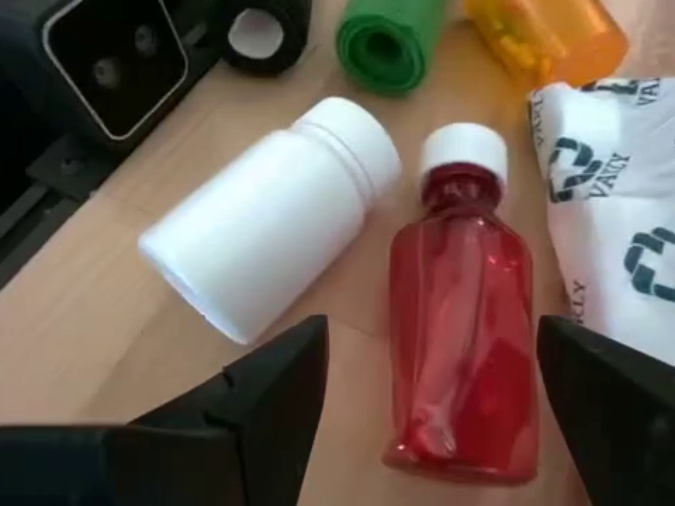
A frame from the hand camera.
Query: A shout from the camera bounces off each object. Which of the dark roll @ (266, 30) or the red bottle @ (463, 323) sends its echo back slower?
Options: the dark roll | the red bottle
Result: the dark roll
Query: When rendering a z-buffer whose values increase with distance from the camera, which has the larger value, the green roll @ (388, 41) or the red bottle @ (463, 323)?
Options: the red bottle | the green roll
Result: the green roll
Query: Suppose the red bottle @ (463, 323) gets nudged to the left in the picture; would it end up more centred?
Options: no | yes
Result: yes
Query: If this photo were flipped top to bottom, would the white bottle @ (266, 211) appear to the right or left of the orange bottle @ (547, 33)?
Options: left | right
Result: left
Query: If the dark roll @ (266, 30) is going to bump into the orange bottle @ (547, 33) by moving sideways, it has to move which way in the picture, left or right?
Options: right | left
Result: right
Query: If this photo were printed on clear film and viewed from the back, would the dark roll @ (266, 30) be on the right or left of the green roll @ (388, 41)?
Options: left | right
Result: right
